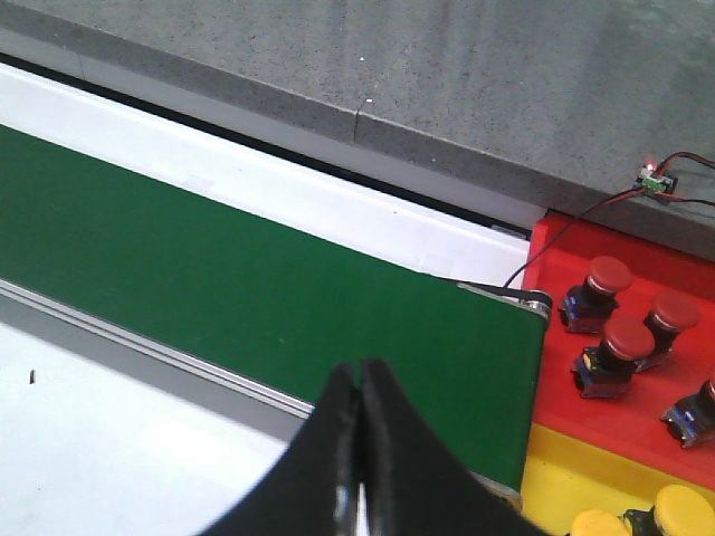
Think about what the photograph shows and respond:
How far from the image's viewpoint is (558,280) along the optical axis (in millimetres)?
573

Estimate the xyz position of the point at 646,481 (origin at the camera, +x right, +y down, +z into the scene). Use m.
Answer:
(0.219, 0.170, 0.416)

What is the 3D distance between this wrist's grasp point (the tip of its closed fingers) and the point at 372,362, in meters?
0.012

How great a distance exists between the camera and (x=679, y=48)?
0.779 meters

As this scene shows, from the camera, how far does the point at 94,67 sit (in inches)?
26.55

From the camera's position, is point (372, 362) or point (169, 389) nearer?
point (372, 362)

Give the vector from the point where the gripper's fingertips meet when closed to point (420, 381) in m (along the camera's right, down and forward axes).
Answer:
(0.045, 0.059, 0.280)

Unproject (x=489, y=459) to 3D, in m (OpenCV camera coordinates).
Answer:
(0.089, 0.134, 0.363)

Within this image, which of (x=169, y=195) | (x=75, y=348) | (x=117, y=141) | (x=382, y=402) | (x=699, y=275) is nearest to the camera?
(x=382, y=402)

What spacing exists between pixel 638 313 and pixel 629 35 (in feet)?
1.483

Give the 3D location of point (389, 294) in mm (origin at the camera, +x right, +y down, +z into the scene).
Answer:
(29, 31, 445)

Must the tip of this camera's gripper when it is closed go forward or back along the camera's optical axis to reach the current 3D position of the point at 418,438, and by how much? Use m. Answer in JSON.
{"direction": "back", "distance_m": 0.034}

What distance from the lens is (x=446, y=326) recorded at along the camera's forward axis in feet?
1.414

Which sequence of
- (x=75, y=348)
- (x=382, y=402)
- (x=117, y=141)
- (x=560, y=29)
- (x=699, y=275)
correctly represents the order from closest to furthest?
1. (x=382, y=402)
2. (x=75, y=348)
3. (x=699, y=275)
4. (x=117, y=141)
5. (x=560, y=29)

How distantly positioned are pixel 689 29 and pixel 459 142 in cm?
53.6

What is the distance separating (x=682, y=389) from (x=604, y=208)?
0.179 metres

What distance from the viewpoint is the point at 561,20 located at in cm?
79.1

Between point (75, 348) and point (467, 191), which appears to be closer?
point (75, 348)

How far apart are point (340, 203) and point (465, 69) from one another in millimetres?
223

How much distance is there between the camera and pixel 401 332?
0.422 m

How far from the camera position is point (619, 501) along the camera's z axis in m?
0.421

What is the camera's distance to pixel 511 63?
68.2 centimetres

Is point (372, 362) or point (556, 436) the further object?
point (556, 436)

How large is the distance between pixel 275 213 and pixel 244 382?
247 millimetres

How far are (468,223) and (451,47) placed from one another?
0.778 ft

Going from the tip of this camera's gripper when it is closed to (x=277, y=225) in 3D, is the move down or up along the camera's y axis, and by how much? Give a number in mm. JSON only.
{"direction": "up", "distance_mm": 59}

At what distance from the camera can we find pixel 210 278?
17.09 inches
